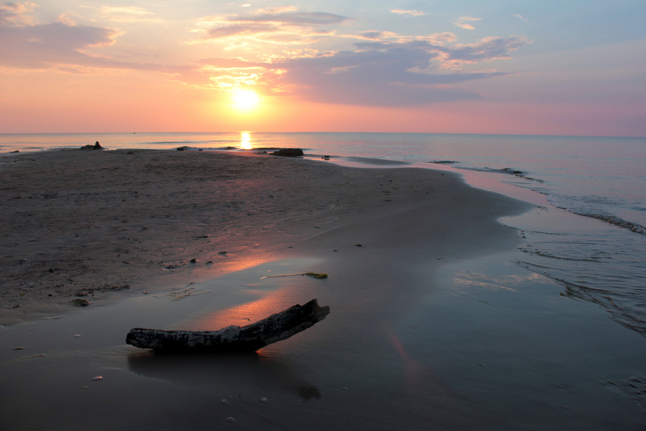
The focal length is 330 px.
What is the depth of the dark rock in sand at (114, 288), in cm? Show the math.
Opposite edges: (100, 288), (129, 288)
Real size ≈ 35.1 cm
Size in pixels = 129 − 100 = 29 px
Distance = focal length × real size / size in pixels = 330 × 35.1 / 29 = 399.4 cm
